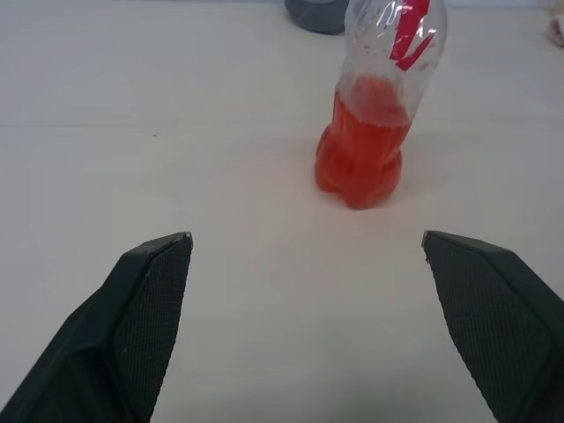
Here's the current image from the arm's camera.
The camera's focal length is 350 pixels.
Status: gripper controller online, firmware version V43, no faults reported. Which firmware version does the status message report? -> Version V43
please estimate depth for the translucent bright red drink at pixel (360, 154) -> 22.5 centimeters
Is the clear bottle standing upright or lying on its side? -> The bottle is standing upright.
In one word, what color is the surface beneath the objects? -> White
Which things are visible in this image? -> A clear bottle containing red liquid, a dark gray object at the top edge, a partly visible object in the top right corner, and two dark gripper fingers are visible on or above a pale surface.
